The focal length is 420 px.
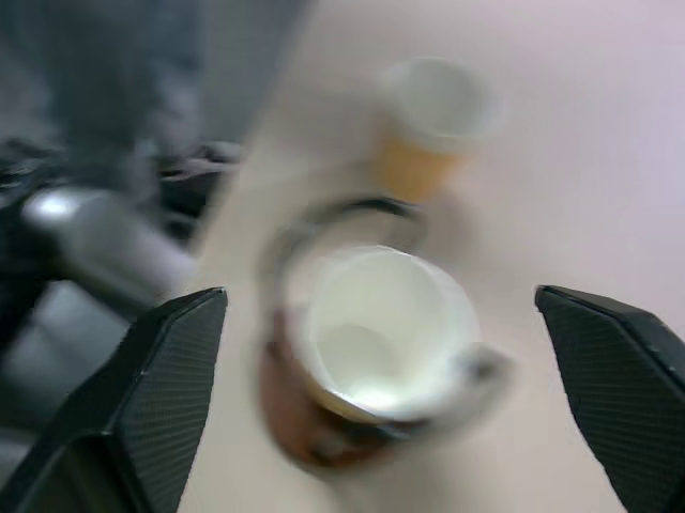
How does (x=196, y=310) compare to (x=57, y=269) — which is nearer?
(x=196, y=310)

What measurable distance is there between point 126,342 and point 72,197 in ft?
1.29

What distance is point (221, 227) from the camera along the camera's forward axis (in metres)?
0.30

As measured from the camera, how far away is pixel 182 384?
7.4 cm

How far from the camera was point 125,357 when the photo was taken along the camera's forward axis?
0.218ft

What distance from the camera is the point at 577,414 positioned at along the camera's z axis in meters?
0.09

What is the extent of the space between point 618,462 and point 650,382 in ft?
0.06

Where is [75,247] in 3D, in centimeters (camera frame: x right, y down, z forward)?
(-23.8, -0.8, 38.0)

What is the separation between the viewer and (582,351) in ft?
0.28

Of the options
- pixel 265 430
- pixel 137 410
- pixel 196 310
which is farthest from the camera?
pixel 265 430

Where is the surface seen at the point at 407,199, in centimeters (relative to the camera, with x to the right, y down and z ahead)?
(5.4, -4.4, 32.3)

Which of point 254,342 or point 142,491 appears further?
point 254,342

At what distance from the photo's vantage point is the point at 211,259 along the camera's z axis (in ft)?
0.95

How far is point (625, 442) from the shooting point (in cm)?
7.1

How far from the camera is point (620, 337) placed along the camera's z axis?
72 millimetres

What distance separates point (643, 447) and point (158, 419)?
7.7cm

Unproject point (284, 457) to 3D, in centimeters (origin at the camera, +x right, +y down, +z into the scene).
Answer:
(-3.0, 11.4, 23.6)

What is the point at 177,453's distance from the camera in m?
0.07

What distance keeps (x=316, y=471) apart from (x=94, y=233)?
0.995 feet

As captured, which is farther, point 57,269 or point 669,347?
point 57,269

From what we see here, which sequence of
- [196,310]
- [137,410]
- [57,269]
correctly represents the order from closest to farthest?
[137,410]
[196,310]
[57,269]

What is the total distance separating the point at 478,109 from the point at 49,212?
37.1 centimetres
